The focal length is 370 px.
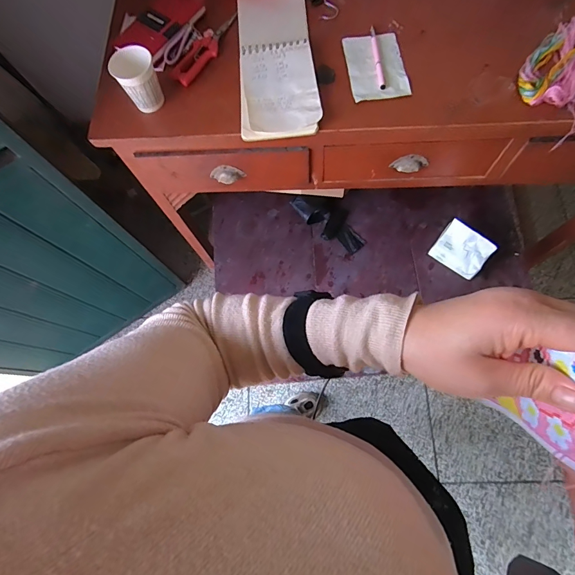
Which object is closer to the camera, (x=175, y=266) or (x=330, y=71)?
(x=330, y=71)

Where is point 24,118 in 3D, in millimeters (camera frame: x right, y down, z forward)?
(-931, -601, 1304)

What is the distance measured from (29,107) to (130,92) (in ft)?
3.157

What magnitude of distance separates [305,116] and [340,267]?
418 millimetres

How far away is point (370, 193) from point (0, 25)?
1.269 metres

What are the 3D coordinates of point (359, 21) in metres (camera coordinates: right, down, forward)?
(0.139, -0.516, 0.714)

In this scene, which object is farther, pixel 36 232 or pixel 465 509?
pixel 465 509

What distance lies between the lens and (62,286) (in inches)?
39.83

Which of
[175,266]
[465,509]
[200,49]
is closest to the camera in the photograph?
[200,49]

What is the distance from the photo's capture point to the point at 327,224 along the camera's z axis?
3.208 ft

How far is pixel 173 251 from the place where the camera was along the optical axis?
4.949 feet

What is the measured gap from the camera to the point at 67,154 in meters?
1.359

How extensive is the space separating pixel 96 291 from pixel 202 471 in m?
1.049

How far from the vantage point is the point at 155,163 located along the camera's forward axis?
30.20 inches

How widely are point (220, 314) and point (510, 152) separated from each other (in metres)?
0.702

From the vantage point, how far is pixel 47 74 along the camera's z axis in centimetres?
127.3

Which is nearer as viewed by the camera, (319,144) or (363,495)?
(363,495)

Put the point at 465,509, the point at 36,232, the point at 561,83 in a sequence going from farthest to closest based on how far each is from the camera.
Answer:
the point at 465,509, the point at 36,232, the point at 561,83

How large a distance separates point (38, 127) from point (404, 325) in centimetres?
157.1

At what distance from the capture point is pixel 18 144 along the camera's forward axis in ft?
2.146

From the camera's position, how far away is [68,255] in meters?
0.949

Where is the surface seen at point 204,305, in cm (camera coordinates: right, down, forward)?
(-7.7, 1.6, 33.9)

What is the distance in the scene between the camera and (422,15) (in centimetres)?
71.1
